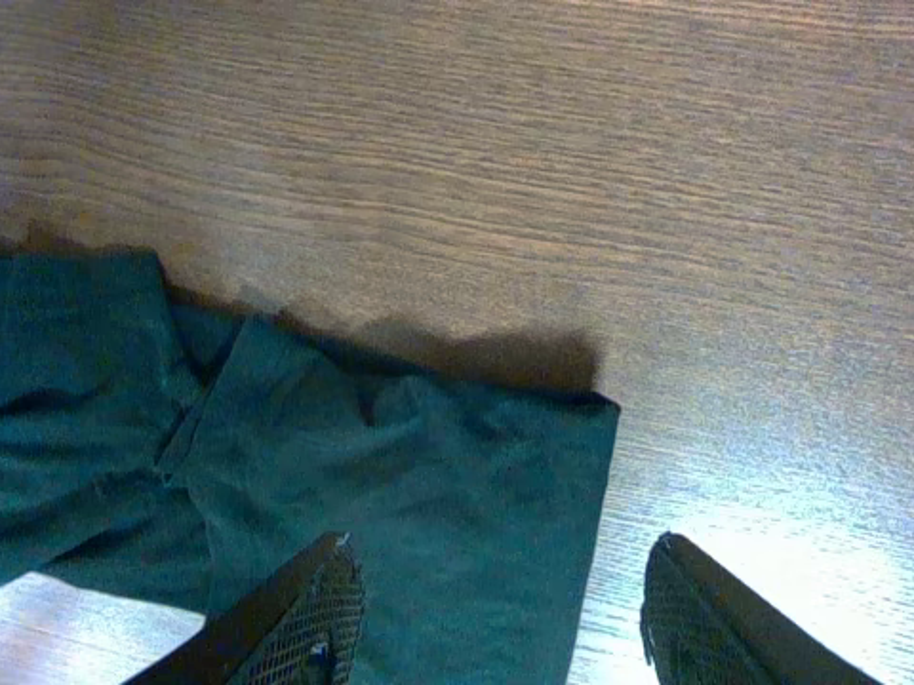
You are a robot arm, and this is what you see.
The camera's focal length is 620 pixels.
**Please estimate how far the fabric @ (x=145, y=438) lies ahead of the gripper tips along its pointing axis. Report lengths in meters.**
0.158 m

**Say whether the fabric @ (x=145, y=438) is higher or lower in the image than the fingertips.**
higher

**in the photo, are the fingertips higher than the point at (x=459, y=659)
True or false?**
true

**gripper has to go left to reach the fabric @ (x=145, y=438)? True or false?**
true

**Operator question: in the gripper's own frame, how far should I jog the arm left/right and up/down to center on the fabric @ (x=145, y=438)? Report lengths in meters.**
0.159 m to the left; 0.082 m down

